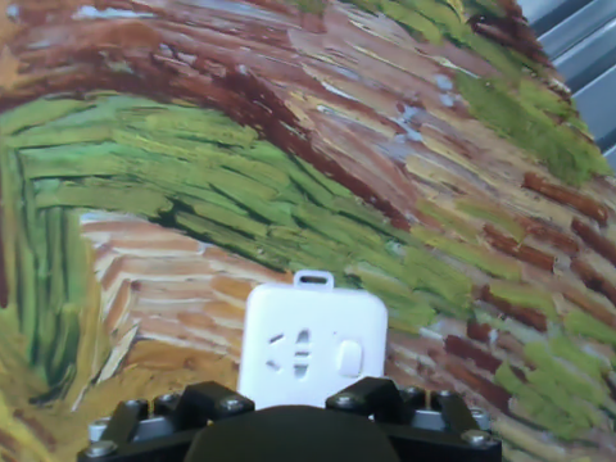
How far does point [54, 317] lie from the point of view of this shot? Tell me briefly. Approximately 30.7 cm.
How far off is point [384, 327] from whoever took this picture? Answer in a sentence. The depth is 30.5 cm.
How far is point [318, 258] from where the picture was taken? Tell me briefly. 32.6 cm, roughly.
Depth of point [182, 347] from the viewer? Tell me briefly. Around 31.6 cm.
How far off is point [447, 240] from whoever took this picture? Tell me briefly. 33.6 cm from the camera.
